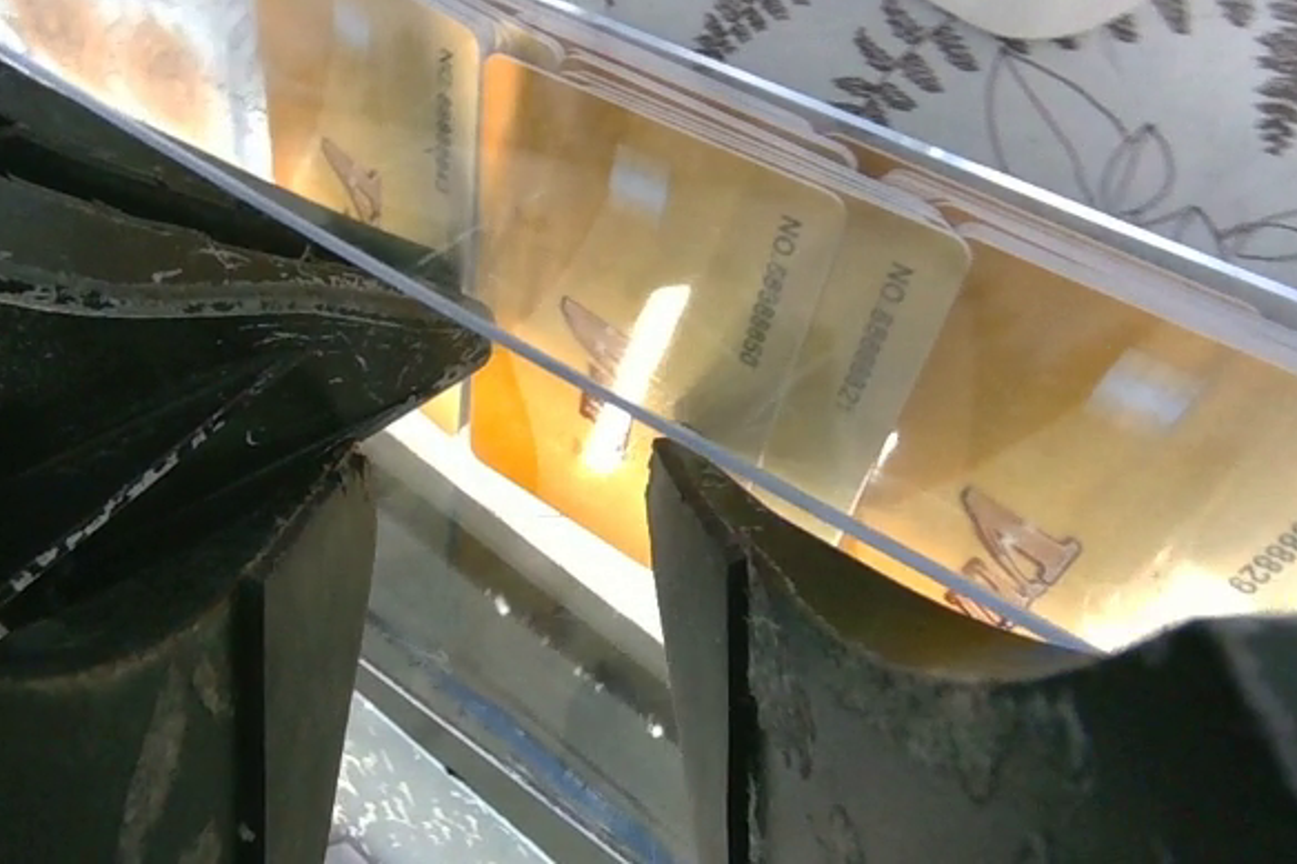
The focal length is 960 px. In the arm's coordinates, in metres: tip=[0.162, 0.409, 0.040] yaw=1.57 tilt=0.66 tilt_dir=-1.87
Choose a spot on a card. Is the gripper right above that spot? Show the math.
Card: at (1138, 476)
Spot straight below the gripper: (630, 341)
Gap right in the image ≈ 0.076 m
Gap up in the image ≈ 0.023 m (as if seen from straight overhead; perspective puts the point's pixel below the landing spot)
Image right, in the arm's axes = (cos(yaw), sin(yaw)) = (cos(1.57), sin(1.57)) = (0.001, 1.000)
Image up, in the arm's axes = (-sin(yaw), cos(yaw)) = (-1.000, 0.001)
Move = gap right · image right + gap up · image up = 0.076 · (0.001, 1.000) + 0.023 · (-1.000, 0.001) = (-0.023, 0.076) m
Target = tip + move = (0.162, 0.409) + (-0.023, 0.076) = (0.139, 0.485) m
Length of the move = √((-0.023)² + 0.076²) = 0.079 m
Lined up (within 0.02 m)? 0.079 ≥ 0.02, so no
